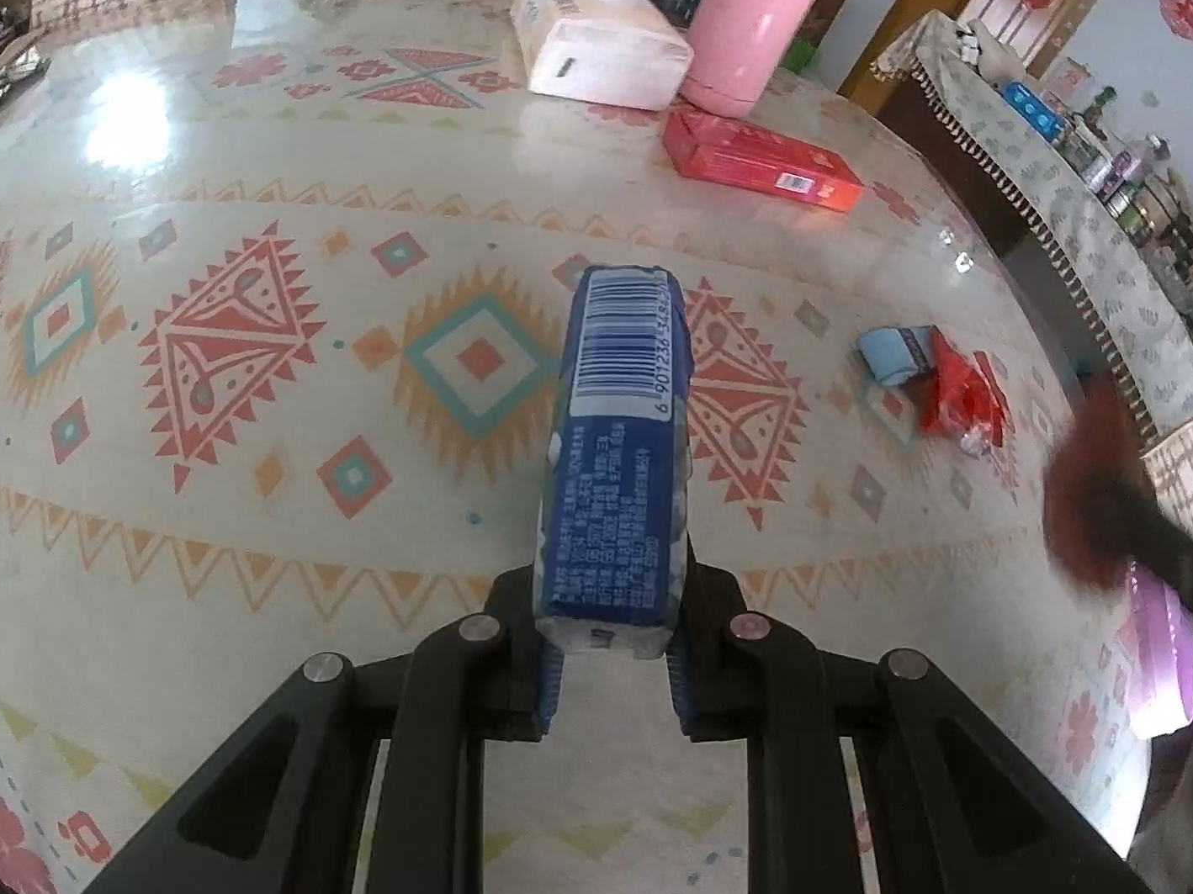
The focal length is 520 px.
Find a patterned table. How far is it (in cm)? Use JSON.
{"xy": [199, 188], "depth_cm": 16.4}
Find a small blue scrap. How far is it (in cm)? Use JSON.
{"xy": [893, 357], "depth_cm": 22.1}
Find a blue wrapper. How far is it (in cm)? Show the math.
Pixel: (620, 441)
Endpoints: (548, 454), (689, 465)
Size in the image = sqrt((689 - 548)**2 + (465 - 454)**2) = 141 px
Physical size ~ 2.4 cm
Distance from the camera = focal length * physical size / size in the image = 520 * 2.4 / 141 = 8.9 cm
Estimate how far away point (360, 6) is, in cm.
30.3
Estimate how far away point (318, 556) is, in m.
0.118
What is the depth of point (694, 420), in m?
0.181
